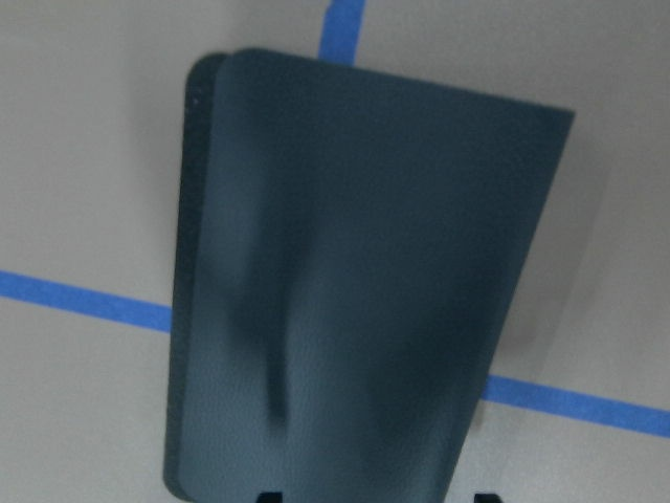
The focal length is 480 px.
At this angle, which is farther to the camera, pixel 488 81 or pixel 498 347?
pixel 498 347

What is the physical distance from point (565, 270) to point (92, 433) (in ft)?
0.591

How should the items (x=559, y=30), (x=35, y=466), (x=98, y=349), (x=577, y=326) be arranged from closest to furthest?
(x=559, y=30), (x=577, y=326), (x=98, y=349), (x=35, y=466)

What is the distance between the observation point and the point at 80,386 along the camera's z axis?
0.587 ft

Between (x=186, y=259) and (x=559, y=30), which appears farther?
(x=186, y=259)

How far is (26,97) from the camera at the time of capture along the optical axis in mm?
146

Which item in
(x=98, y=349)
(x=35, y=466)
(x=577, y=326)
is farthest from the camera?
(x=35, y=466)

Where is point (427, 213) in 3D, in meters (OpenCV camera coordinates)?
(0.026, -0.010, 0.134)

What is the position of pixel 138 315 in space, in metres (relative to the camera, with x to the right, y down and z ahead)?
(-0.068, 0.023, 0.167)

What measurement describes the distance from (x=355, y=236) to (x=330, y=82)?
1.68 inches

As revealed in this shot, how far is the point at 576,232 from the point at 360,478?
10.7 cm

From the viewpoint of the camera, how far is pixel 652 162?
0.441 ft

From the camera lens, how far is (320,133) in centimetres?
13.2

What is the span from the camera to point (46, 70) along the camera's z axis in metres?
0.142

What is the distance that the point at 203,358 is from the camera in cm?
16.2

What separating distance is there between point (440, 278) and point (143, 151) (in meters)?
0.097

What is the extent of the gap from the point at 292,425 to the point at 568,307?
9.7cm

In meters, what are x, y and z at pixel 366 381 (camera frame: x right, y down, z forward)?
(0.010, 0.042, 0.154)

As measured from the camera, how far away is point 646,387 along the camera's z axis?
157 mm

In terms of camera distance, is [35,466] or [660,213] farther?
[35,466]

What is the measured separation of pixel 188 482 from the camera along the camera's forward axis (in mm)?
181

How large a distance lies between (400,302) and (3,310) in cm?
14.0

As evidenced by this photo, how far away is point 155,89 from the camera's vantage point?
0.141 m
